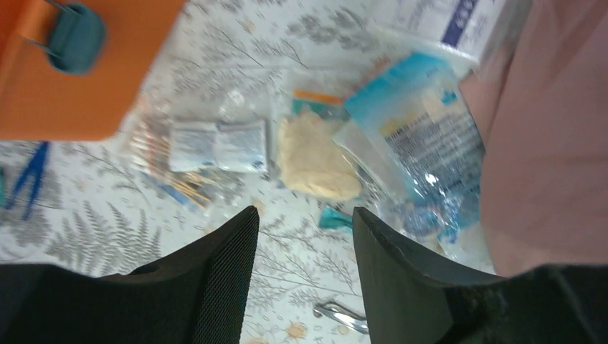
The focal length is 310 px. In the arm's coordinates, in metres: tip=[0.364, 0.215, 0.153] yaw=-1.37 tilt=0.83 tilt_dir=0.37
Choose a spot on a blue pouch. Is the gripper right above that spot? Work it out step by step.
Blue pouch: at (424, 136)
Going straight down, the gripper lands at: (334, 186)
Offset right in the picture ≈ 0.077 m
Offset up in the picture ≈ 0.044 m
Picture right, in the arm's axes = (cos(yaw), sin(yaw)) = (cos(-1.37), sin(-1.37)) = (0.199, -0.980)
Picture up, in the arm's axes = (-sin(yaw), cos(yaw)) = (0.980, 0.199)
Move = offset right × picture right + offset up × picture up = 0.077 × (0.199, -0.980) + 0.044 × (0.980, 0.199) = (0.058, -0.067) m
New position = tip + move = (0.364, 0.215) + (0.058, -0.067) = (0.422, 0.148) m
Distance to move = √(0.058² + (-0.067)²) = 0.089 m
Lined up (within 0.02 m)? 0.089 ≥ 0.02, so no
